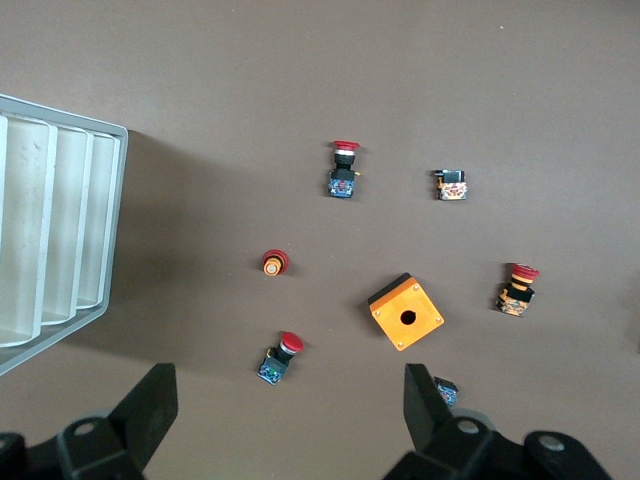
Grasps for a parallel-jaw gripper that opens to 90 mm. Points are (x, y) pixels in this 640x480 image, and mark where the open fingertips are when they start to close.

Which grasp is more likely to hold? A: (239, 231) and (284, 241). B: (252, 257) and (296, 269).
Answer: B

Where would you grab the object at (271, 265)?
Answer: [[260, 263], [288, 262]]

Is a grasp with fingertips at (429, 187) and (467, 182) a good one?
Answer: Yes

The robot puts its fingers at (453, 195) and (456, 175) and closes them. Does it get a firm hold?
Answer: No

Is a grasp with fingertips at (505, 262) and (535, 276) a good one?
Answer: Yes

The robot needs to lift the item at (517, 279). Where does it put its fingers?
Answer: [[499, 264], [529, 307]]

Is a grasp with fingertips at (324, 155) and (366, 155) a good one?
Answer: Yes

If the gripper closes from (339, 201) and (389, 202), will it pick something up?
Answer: No

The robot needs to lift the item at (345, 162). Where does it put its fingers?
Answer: [[326, 167], [362, 174]]

